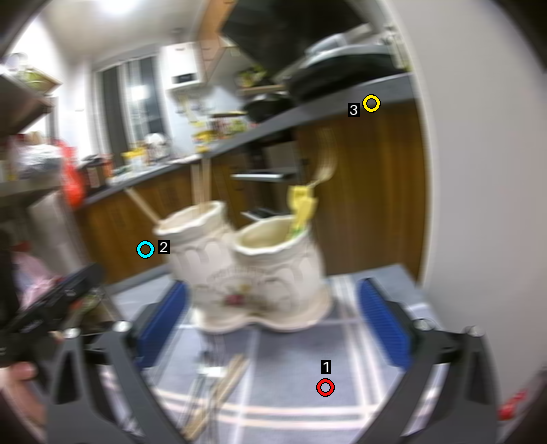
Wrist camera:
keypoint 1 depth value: 14.8 cm
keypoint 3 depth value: 29.4 cm
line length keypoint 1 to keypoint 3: 41.2 cm
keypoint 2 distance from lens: 137.7 cm
